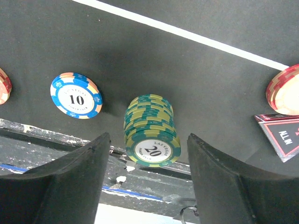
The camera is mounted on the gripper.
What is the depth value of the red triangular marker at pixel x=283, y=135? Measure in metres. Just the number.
0.162
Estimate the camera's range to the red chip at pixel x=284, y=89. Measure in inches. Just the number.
5.0
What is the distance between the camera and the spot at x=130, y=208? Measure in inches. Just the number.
12.1
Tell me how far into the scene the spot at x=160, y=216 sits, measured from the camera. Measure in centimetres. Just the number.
32.4
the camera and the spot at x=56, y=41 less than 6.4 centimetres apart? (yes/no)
No.
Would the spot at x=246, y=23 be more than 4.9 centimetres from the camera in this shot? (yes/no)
Yes.
